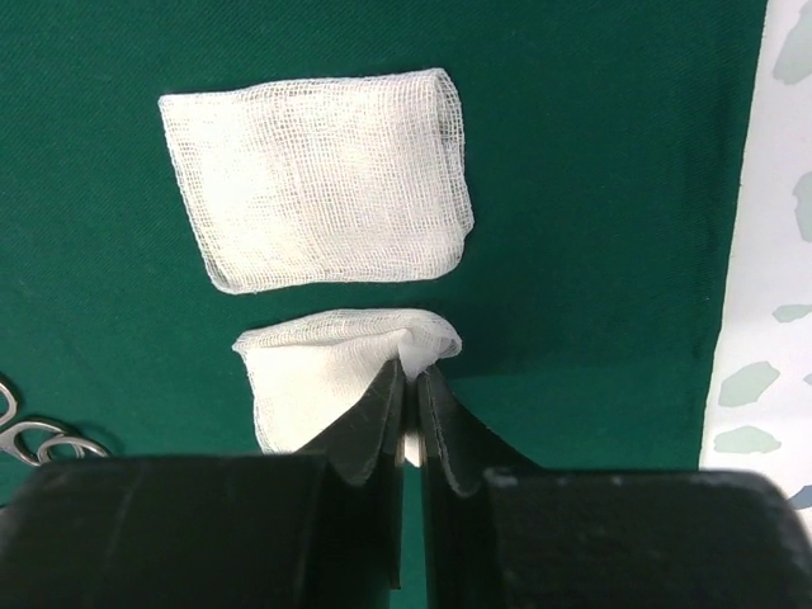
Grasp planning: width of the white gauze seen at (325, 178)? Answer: 69 mm
